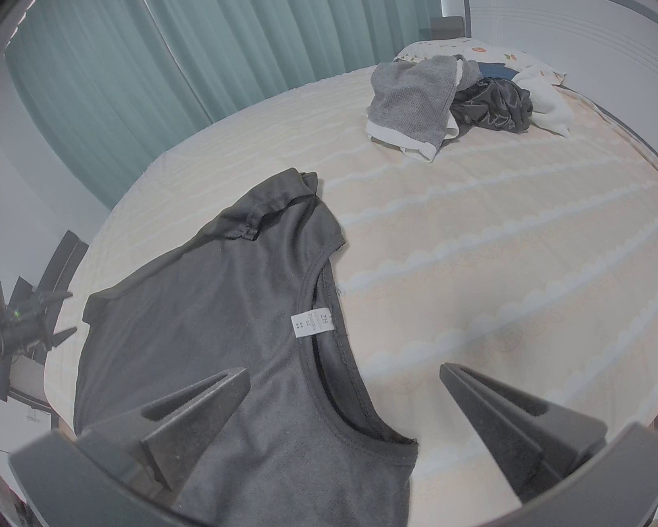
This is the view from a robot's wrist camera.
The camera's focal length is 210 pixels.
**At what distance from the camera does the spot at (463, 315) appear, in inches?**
About 5.6 inches from the camera.

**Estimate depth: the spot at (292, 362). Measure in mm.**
Depth: 154 millimeters.

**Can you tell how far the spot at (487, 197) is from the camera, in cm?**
Estimated at 19.5 centimeters.

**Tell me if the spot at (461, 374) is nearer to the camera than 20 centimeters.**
Yes.

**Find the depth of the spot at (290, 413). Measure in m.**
0.133 meters.

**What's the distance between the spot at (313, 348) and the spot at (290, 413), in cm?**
Best guess: 5.3 centimeters.

